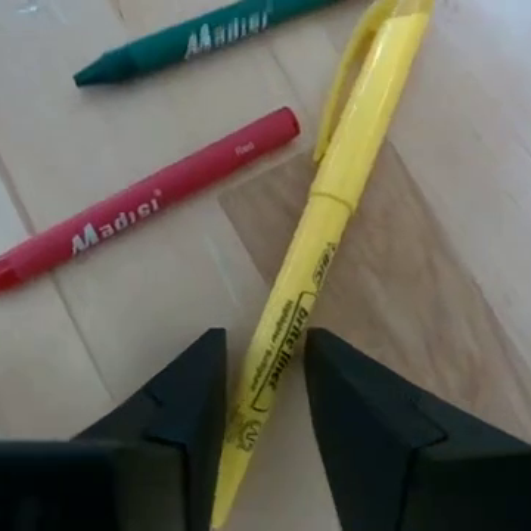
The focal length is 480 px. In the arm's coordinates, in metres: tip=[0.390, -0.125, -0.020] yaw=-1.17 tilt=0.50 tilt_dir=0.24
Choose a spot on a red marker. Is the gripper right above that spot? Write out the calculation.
Red marker: at (211, 164)
Going straight down, the gripper lands at: (270, 353)
Error right in the picture ≈ -0.014 m
Error up in the picture ≈ 0.039 m
Picture right, in the arm's axes = (cos(yaw), sin(yaw)) = (cos(-1.17), sin(-1.17)) = (0.390, -0.921)
Picture up, in the arm's axes = (-sin(yaw), cos(yaw)) = (0.921, 0.390)
Move = error right × picture right + error up × picture up = -0.014 × (0.390, -0.921) + 0.039 × (0.921, 0.390) = (0.030, 0.028) m
New position = tip + move = (0.390, -0.125) + (0.030, 0.028) = (0.420, -0.097) m
Distance to move = √(0.030² + 0.028²) = 0.041 m
Lined up (within 0.02 m)? 0.041 ≥ 0.02, so no
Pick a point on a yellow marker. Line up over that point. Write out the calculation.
Yellow marker: at (381, 83)
Going straight down, the gripper lands at: (270, 353)
Error right in the picture ≈ 0.020 m
Error up in the picture ≈ 0.055 m
Picture right, in the arm's axes = (cos(yaw), sin(yaw)) = (cos(-1.17), sin(-1.17)) = (0.390, -0.921)
Picture up, in the arm's axes = (-sin(yaw), cos(yaw)) = (0.921, 0.390)
Move = error right × picture right + error up × picture up = 0.020 × (0.390, -0.921) + 0.055 × (0.921, 0.390) = (0.058, 0.003) m
New position = tip + move = (0.390, -0.125) + (0.058, 0.003) = (0.448, -0.122) m
Distance to move = √(0.058² + 0.003²) = 0.058 m
Already lined up (within 0.02 m)? 0.058 ≥ 0.02, so no
